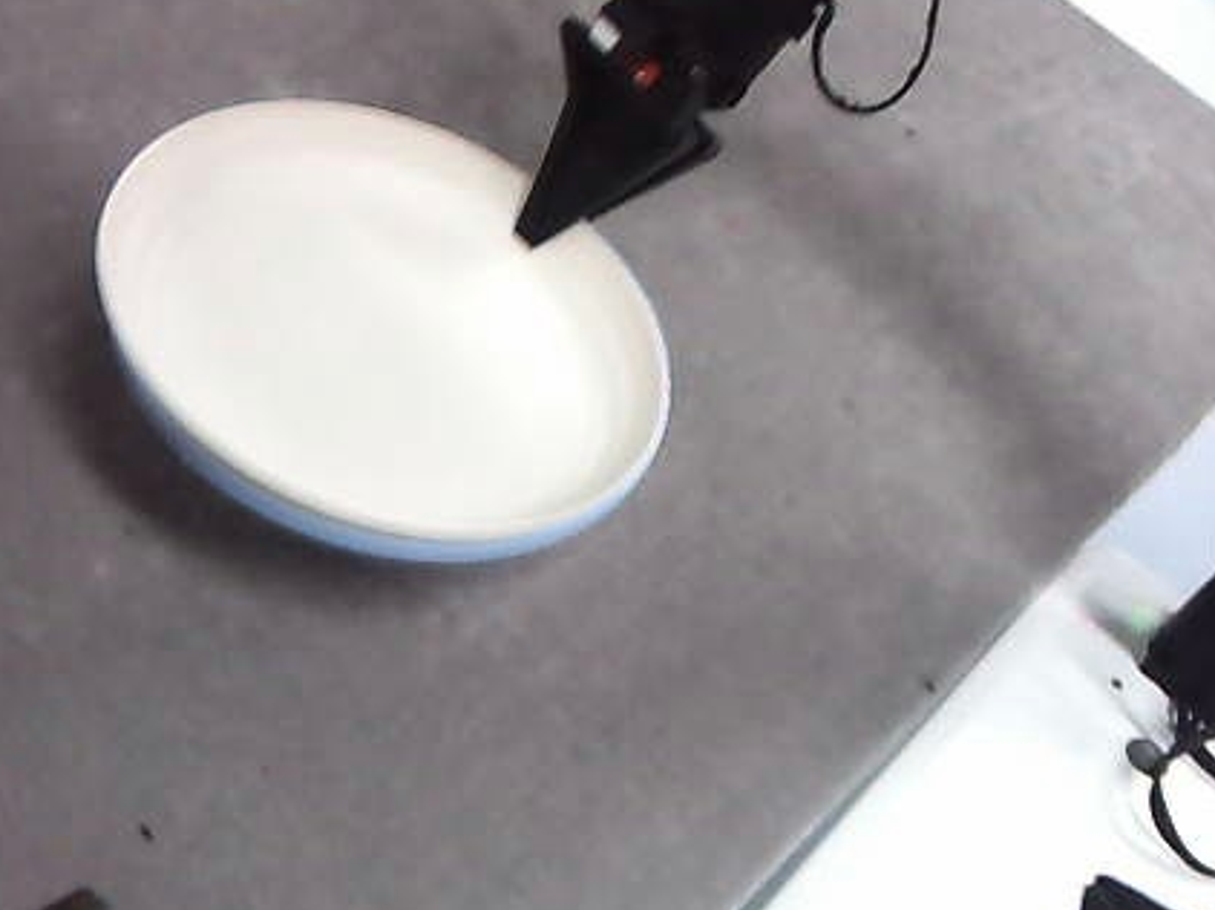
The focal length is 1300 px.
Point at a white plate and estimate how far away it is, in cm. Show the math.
Pixel: (416, 387)
Endpoints: (108, 199), (646, 468)
Span in the image = √((646 - 108)² + (468 - 199)²) = 602 px
True span ≈ 22.9 cm
Distance = focal length · true span / span in the image = 1300 · 22.9 / 602 = 49.5 cm
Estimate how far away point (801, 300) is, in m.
0.699
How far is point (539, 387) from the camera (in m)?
0.564
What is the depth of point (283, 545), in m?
0.504
